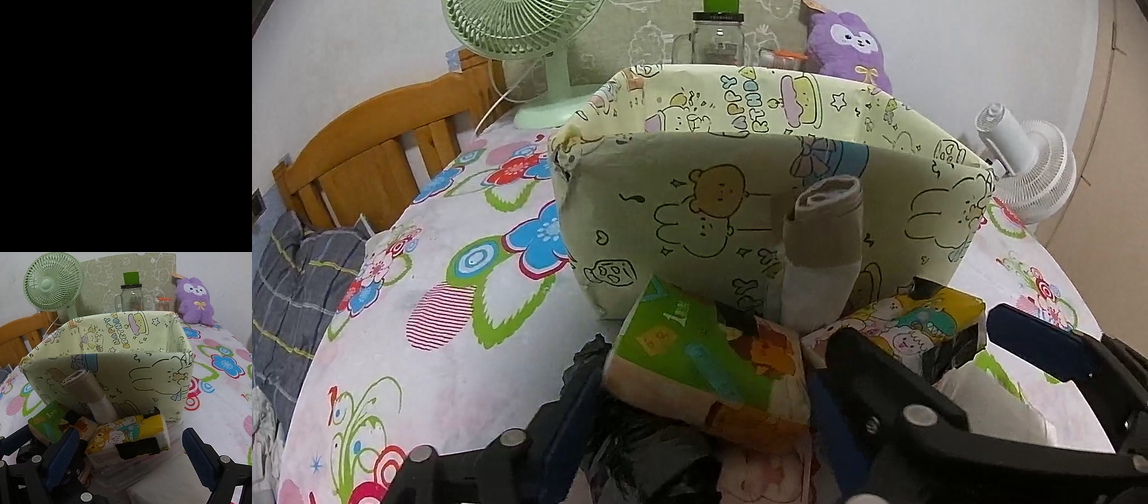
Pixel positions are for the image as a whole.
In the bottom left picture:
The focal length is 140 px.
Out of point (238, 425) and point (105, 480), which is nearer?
point (105, 480)

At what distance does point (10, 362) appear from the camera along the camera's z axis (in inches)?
29.89

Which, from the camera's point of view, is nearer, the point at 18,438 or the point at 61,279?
the point at 18,438

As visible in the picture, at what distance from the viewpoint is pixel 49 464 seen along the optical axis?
0.200ft

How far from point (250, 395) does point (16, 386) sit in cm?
50.0

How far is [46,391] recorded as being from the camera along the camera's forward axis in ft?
0.53

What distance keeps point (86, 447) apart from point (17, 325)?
2.739 feet

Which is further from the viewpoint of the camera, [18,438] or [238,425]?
[238,425]

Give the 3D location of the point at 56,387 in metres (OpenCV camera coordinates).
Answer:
(-0.082, 0.010, 0.154)

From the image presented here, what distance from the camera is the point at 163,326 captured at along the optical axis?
9.04 inches

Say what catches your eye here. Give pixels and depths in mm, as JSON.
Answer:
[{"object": "box", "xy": [108, 370], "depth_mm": 124}, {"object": "yellow pack", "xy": [129, 435], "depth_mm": 108}]

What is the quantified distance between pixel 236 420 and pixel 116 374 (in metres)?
0.17

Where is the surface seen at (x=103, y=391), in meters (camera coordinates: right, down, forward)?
(-0.022, 0.014, 0.144)

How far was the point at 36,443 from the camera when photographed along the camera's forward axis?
0.392 ft

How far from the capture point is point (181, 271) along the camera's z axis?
43.6 centimetres

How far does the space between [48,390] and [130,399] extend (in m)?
0.10

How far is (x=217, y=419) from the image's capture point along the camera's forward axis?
0.518 feet

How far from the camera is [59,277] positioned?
31.2 cm
